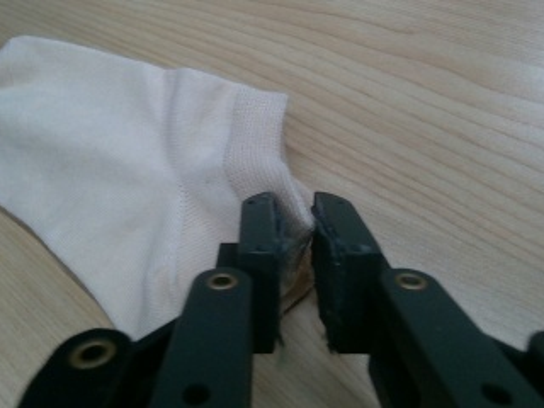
(1) From this vantage point, how far off is the surface at (473, 181)? Measure in millimeters.
Solution: 128 millimeters.
(2) How far is the surface at (174, 379) from me, looking through this camera? Measure in millimeters.
Solution: 46 millimeters.
(3) Estimate how far from the lens the surface at (174, 296) is. Measure in millimeters.
Solution: 100 millimeters.
